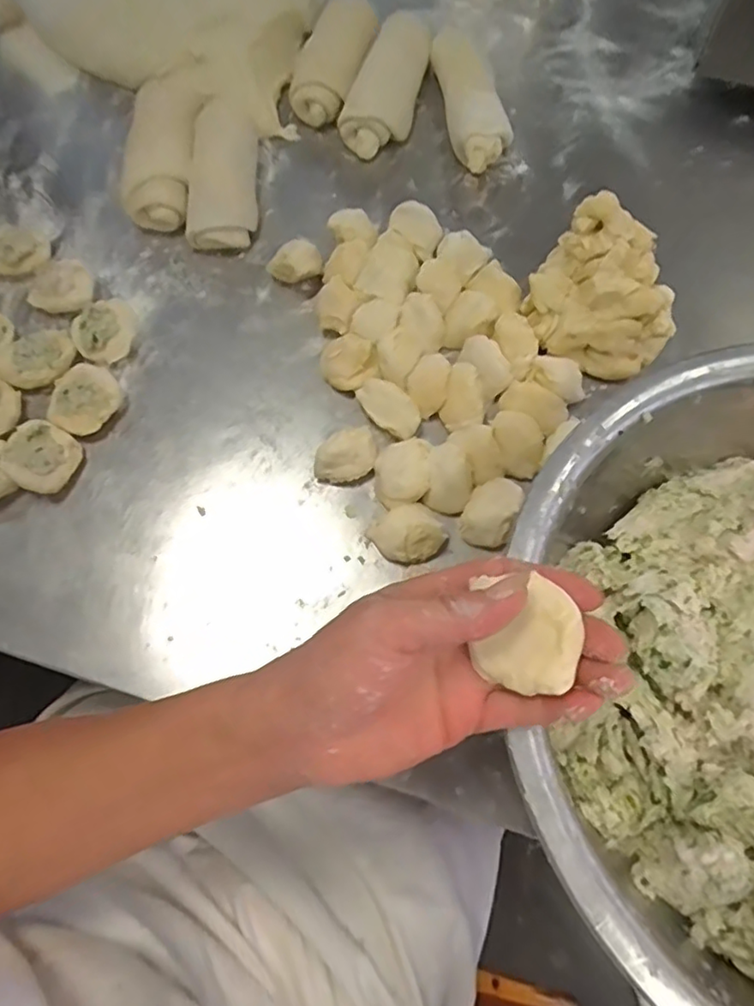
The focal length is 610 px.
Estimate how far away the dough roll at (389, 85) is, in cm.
59.6
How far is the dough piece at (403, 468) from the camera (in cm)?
46.9
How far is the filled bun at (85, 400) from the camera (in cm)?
50.3
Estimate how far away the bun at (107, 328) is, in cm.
53.0
